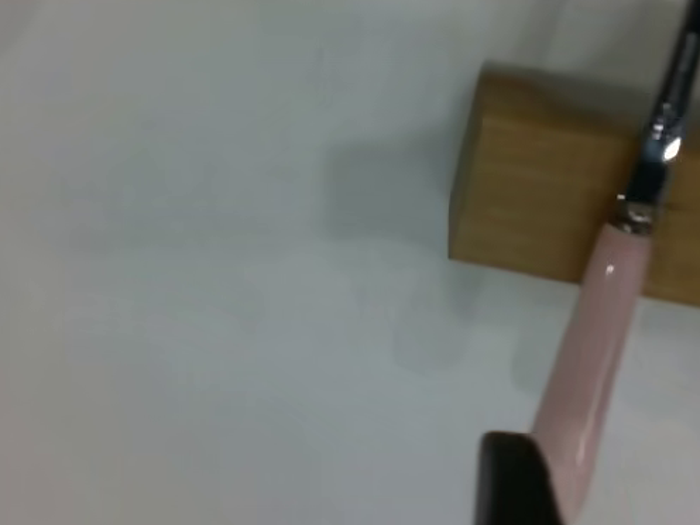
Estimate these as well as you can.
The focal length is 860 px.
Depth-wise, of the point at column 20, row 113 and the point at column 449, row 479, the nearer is the point at column 20, row 113.
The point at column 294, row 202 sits 20.0 cm from the camera.
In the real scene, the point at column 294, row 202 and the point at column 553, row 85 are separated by 6.3 cm, point to point.
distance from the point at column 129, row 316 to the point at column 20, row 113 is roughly 5.6 cm
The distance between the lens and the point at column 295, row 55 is 18.5 cm.
